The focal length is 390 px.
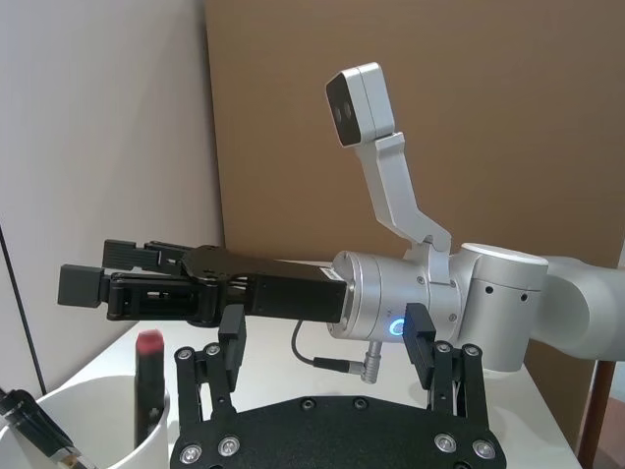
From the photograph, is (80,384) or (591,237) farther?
(591,237)

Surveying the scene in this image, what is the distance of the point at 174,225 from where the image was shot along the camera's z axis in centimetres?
66.2

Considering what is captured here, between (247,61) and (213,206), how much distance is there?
0.292 meters

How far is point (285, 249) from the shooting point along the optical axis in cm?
80.1

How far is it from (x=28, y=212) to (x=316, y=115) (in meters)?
0.476

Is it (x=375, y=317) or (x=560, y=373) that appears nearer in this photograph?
(x=375, y=317)

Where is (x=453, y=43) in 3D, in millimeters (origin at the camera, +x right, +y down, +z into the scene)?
(230, -311, 627)

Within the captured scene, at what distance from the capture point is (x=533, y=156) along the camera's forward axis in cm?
66.0

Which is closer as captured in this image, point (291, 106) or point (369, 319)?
point (369, 319)

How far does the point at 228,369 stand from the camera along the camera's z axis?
149 mm

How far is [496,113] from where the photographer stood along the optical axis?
2.128 ft

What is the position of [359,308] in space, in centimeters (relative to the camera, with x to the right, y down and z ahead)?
(2.8, 4.4, 23.0)

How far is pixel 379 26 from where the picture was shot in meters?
0.639

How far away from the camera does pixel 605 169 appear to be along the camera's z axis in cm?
64.5

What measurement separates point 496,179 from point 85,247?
0.649 m

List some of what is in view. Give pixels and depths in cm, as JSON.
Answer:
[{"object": "cup", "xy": [96, 417], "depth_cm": 25.3}]

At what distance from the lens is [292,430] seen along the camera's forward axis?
109 millimetres

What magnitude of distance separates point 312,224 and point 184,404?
64.6 cm
